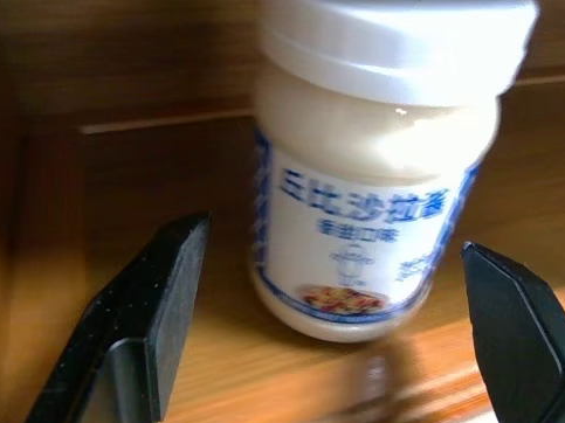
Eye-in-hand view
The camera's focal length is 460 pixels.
the spot at pixel (278, 403) distance from the spot at pixel (276, 200) (mm): 52
the spot at pixel (266, 321) distance from the spot at pixel (466, 264) (mm): 59
the spot at pixel (157, 348) distance from the spot at pixel (353, 360) (mm): 70
camera range gap the spot at pixel (353, 360) over the spot at pixel (276, 200) (mm): 20
more distant: the spot at pixel (466, 264) or the spot at pixel (266, 321): spot at pixel (266, 321)
range to the spot at pixel (278, 403) (mm): 117
more distant: the spot at pixel (157, 348) or the spot at pixel (428, 418): spot at pixel (428, 418)
